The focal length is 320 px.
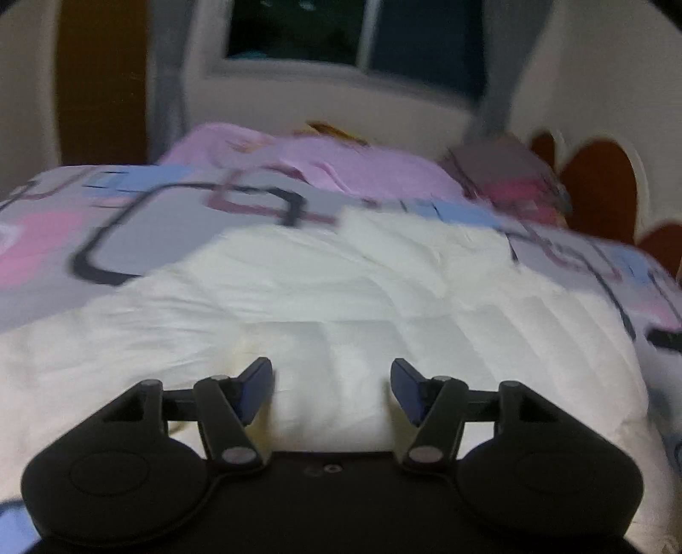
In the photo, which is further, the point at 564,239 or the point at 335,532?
the point at 564,239

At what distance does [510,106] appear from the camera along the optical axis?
1452 millimetres

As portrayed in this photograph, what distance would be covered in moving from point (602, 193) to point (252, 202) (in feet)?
5.001

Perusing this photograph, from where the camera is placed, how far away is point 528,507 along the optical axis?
4.1 cm

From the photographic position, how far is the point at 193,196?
421 mm

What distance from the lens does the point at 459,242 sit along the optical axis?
36.9 centimetres

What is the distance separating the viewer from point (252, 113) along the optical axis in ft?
5.038

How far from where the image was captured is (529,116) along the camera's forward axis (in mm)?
1490

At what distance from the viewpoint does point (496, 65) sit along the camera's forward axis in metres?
1.290

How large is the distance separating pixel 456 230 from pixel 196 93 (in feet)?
5.810

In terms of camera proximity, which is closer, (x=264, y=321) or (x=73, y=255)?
(x=264, y=321)

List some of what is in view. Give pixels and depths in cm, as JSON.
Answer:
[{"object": "large cream-white garment", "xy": [341, 290], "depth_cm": 28.1}, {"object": "patterned bed cover", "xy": [141, 213], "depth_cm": 36.6}, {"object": "pink cloth", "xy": [324, 166], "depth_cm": 54.5}]

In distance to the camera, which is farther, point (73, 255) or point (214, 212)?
point (214, 212)

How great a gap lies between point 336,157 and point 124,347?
623 mm

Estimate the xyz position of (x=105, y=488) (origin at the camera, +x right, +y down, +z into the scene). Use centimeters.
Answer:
(-4.6, 3.8, 4.1)

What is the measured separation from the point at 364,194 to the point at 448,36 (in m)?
1.623

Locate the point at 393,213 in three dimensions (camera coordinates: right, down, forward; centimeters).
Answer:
(7.0, -10.4, 39.3)

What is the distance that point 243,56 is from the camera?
1355 mm
